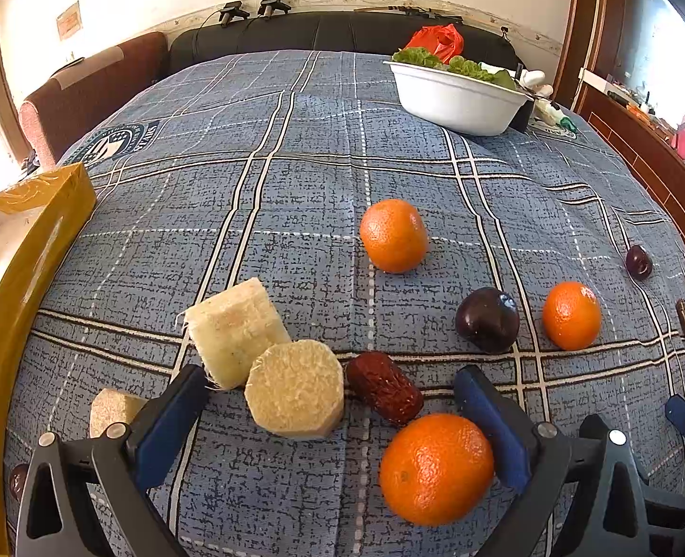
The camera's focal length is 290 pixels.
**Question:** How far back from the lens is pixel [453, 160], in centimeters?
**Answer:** Its depth is about 20.5 cm.

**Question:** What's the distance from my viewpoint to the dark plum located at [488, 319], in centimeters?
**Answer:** Estimated at 10.9 cm.

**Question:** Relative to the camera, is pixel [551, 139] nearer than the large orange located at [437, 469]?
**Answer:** No.

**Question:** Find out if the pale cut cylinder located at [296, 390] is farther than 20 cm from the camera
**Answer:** No.

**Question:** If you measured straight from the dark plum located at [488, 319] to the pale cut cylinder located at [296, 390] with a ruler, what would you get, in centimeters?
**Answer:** That's roughly 8.0 cm.

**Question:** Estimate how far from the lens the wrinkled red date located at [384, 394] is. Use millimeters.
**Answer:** 94 mm, roughly.

